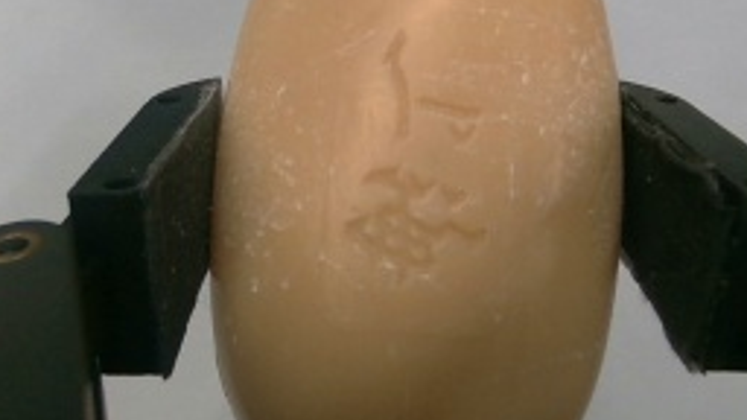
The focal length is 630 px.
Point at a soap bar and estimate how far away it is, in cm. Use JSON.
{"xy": [415, 214], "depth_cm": 8.0}
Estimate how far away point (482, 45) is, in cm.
8.6
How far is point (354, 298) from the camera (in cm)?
7.9
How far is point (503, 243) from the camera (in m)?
0.081
